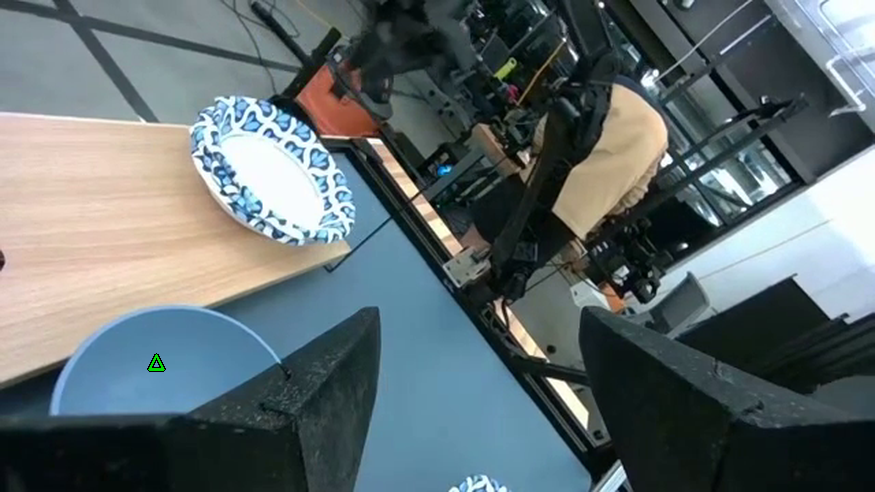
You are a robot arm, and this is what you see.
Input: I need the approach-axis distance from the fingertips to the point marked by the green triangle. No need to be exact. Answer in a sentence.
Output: The point marked by the green triangle is 18cm ahead.
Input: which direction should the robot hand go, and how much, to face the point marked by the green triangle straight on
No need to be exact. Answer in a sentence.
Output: Move 22cm left and 13cm down.
